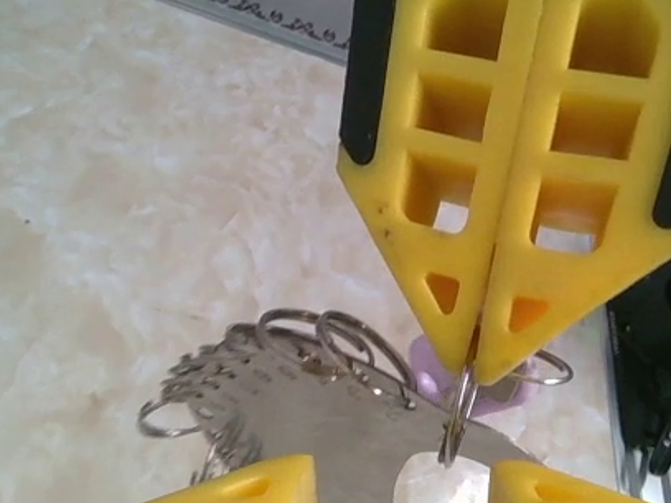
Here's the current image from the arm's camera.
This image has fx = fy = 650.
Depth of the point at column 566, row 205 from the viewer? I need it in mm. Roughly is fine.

about 92 mm

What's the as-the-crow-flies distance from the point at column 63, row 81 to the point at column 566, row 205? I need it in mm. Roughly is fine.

about 520 mm

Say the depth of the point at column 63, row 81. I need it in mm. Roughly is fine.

about 532 mm

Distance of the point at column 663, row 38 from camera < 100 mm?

yes

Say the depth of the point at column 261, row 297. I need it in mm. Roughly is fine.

about 466 mm

